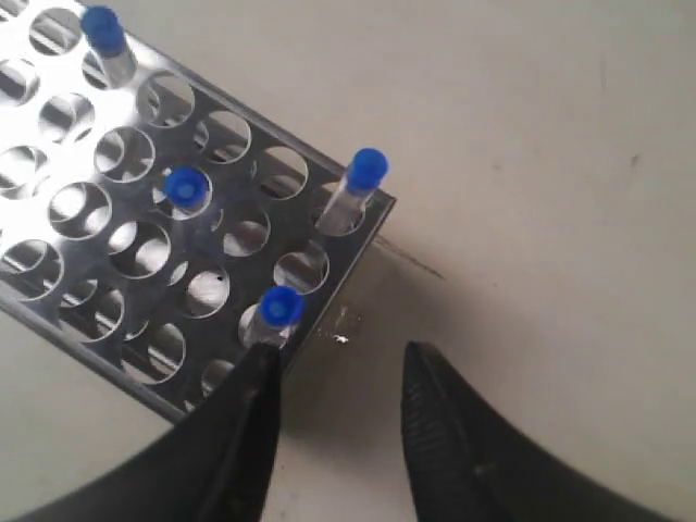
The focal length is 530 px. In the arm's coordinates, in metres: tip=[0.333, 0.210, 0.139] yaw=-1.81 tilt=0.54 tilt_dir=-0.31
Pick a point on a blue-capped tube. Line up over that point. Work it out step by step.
Blue-capped tube: at (342, 214)
Spot straight below the gripper: (325, 357)
Gap right in the picture ≈ 0.002 m
Gap up in the picture ≈ 0.054 m
Picture right, in the arm's axes = (cos(yaw), sin(yaw)) = (cos(-1.81), sin(-1.81)) = (-0.237, -0.972)
Picture up, in the arm's axes = (-sin(yaw), cos(yaw)) = (0.972, -0.237)
Move = gap right × picture right + gap up × picture up = 0.002 × (-0.237, -0.972) + 0.054 × (0.972, -0.237) = (0.052, -0.015) m
New position = tip + move = (0.333, 0.210) + (0.052, -0.015) = (0.385, 0.195) m
Length of the move = √(0.052² + (-0.015)²) = 0.054 m
Lined up already (within 0.02 m)? 0.054 ≥ 0.02, so no
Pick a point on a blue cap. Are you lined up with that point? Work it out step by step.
Blue cap: at (281, 305)
Spot straight below the gripper: (325, 357)
Gap right in the picture ≈ -0.016 m
Gap up in the picture ≈ 0.018 m
Picture right, in the arm's axes = (cos(yaw), sin(yaw)) = (cos(-1.81), sin(-1.81)) = (-0.237, -0.972)
Picture up, in the arm's axes = (-sin(yaw), cos(yaw)) = (0.972, -0.237)
Move = gap right × picture right + gap up × picture up = -0.016 × (-0.237, -0.972) + 0.018 × (0.972, -0.237) = (0.021, 0.011) m
New position = tip + move = (0.333, 0.210) + (0.021, 0.011) = (0.354, 0.221) m
Length of the move = √(0.021² + 0.011²) = 0.024 m
Lined up (within 0.02 m)? 0.024 ≥ 0.02, so no
